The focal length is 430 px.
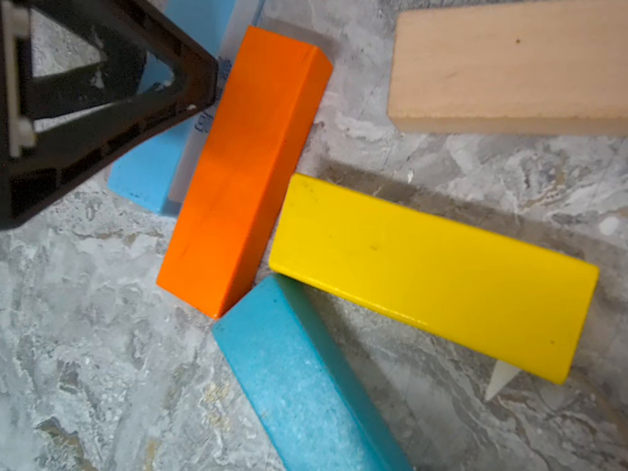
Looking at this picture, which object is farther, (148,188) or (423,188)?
(148,188)

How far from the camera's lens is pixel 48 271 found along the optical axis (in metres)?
0.206

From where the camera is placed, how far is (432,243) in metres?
0.119

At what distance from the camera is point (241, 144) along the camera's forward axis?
0.491 feet

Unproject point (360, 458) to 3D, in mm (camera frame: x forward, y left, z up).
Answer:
(121, -14, -60)

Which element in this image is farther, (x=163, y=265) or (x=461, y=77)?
(x=163, y=265)

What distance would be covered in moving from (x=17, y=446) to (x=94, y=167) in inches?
5.99

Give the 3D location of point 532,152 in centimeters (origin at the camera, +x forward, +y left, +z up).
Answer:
(12.2, -6.6, 2.3)

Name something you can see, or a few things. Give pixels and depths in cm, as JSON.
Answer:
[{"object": "plain tan bar", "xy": [579, 58], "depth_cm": 10.6}, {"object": "orange bar", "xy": [243, 164], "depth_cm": 14.9}, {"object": "teal bar", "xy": [324, 426], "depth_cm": 12.7}, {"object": "yellow bar", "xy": [432, 275], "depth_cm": 11.7}]

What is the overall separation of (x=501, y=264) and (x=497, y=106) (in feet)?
0.133

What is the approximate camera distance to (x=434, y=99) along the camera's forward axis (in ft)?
0.403

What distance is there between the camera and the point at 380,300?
0.123 metres

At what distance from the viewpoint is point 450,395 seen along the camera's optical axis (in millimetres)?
125

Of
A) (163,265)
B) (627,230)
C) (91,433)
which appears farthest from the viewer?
(91,433)

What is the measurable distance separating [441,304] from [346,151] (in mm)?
61

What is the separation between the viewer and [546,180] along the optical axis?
120 mm

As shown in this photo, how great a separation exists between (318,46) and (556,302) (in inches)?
4.43

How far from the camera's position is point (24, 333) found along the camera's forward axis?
20.9 centimetres
